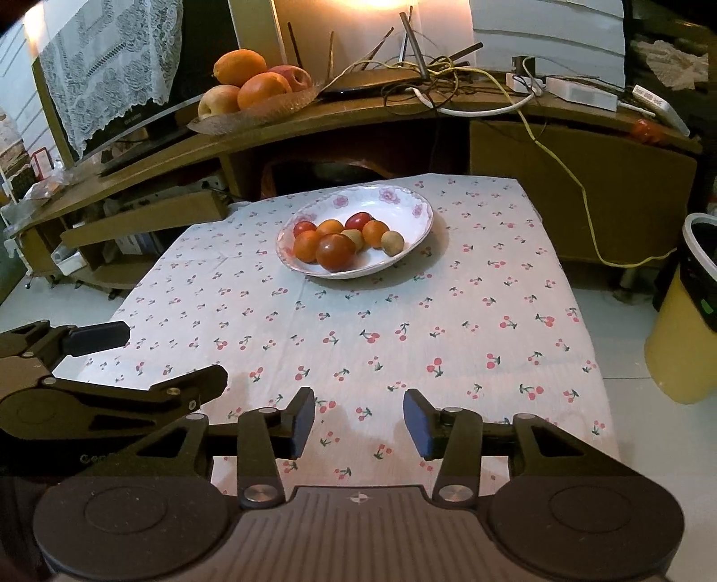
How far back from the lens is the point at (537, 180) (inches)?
That's 17.0 in.
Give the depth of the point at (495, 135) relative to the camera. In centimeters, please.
Estimated at 40.8 cm.
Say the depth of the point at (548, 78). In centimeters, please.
Maybe 43.4 cm.
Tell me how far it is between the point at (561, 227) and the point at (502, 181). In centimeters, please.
My estimate is 13.9 cm.
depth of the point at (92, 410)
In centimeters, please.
Looks like 9.4 cm.
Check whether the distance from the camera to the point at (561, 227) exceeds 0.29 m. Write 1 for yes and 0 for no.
1
